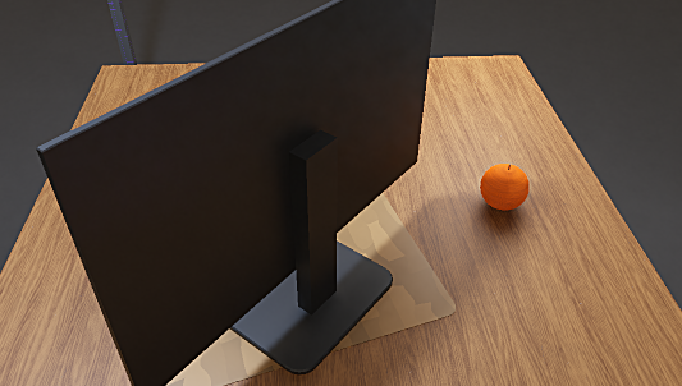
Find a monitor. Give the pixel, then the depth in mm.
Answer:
(252, 184), 625 mm

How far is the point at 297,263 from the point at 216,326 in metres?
0.136

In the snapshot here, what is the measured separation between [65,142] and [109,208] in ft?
0.252

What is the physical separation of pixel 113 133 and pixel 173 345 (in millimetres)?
275

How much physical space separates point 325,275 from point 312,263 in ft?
0.169

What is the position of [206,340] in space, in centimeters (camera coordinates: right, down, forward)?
(-15.5, 17.0, 67.9)

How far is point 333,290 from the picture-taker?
840mm

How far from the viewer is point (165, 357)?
628 millimetres

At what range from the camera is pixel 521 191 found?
0.957 meters

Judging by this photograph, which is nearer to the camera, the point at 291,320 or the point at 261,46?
the point at 261,46

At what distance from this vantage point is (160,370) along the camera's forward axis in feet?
2.069

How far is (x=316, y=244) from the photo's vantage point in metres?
0.741

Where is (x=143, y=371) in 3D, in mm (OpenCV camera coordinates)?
(-204, 184, 608)

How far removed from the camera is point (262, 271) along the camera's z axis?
716 mm

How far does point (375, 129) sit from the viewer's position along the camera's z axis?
79.8cm

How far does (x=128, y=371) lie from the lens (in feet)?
1.933
